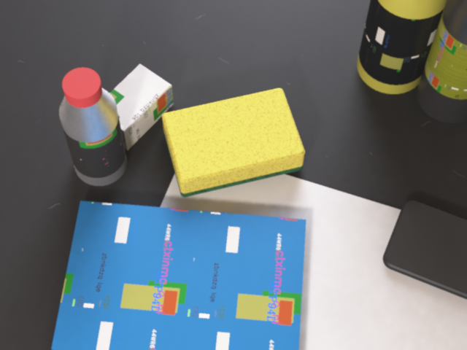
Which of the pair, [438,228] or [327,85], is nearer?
[438,228]

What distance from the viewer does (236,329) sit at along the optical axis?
2.352 feet

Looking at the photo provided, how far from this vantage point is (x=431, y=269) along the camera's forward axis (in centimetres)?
74.9

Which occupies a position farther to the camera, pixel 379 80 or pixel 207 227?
pixel 379 80

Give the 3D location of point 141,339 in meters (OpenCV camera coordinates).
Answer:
(-0.074, 0.132, 0.712)

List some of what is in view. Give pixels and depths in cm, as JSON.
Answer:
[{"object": "sponge", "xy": [233, 142], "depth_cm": 78.3}, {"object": "bottle", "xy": [92, 128], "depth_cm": 71.7}]

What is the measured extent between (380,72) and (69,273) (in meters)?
0.337

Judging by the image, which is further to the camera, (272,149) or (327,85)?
(327,85)

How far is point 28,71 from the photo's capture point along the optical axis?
2.811 ft

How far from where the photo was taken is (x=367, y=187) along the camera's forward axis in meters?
0.799

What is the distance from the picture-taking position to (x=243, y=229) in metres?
0.761

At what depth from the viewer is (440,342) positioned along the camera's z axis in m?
0.727

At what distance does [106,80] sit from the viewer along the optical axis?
0.853 meters

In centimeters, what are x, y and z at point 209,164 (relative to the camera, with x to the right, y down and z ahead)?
(-2.1, -0.9, 77.2)

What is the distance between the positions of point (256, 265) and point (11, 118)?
276mm

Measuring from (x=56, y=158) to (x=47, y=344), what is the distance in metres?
0.176

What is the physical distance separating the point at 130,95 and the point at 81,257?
15.7 centimetres

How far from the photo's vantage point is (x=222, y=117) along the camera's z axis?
79.6cm
